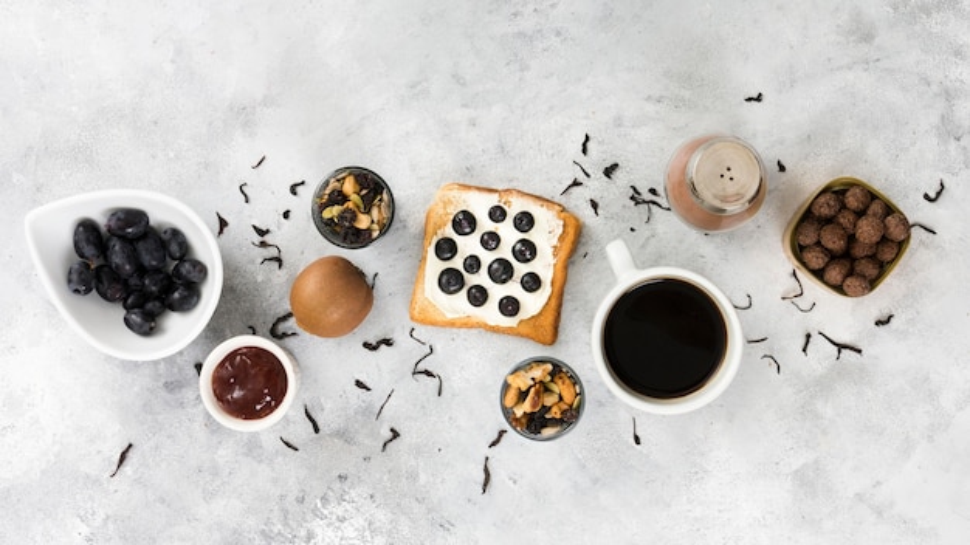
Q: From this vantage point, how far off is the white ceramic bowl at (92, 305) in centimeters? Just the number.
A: 83.8
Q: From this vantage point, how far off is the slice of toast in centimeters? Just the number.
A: 86.8
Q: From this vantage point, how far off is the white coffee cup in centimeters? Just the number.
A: 82.3
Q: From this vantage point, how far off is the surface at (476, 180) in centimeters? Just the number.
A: 89.5
